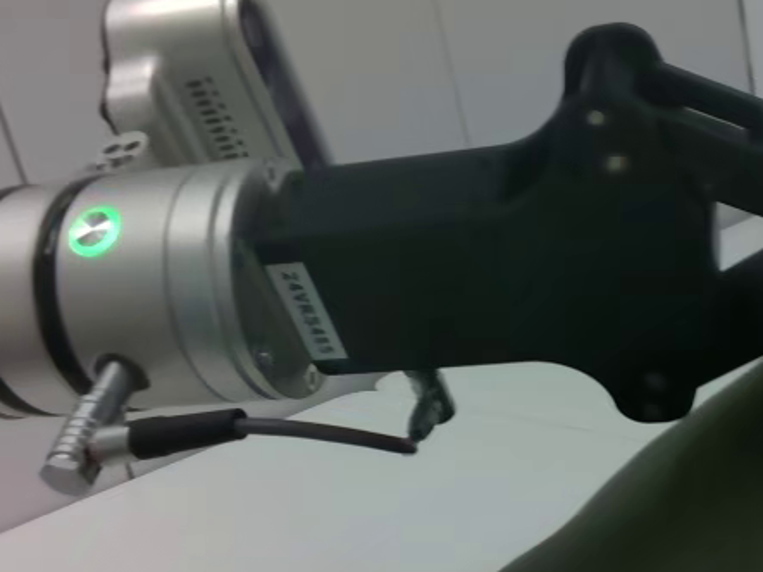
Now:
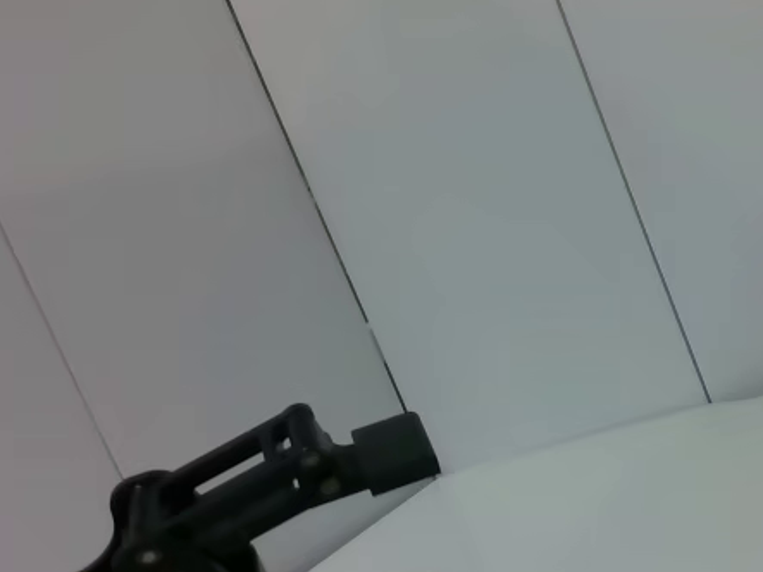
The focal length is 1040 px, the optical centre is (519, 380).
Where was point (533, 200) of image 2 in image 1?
out of view
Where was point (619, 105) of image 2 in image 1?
out of view
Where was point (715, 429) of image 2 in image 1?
out of view
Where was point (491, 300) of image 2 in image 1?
out of view
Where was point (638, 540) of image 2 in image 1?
out of view
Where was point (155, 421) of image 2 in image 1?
[506, 83]
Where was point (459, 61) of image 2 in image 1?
out of view
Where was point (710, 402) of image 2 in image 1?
out of view
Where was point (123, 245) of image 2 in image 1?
out of view
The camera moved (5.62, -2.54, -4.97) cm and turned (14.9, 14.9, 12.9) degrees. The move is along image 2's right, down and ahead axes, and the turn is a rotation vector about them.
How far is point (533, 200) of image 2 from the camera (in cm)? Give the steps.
In image 1: out of view, so can't triangulate
Estimated depth ≈ 113.5 cm
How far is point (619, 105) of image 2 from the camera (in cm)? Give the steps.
In image 1: out of view, so can't triangulate
Estimated depth ≈ 104.9 cm
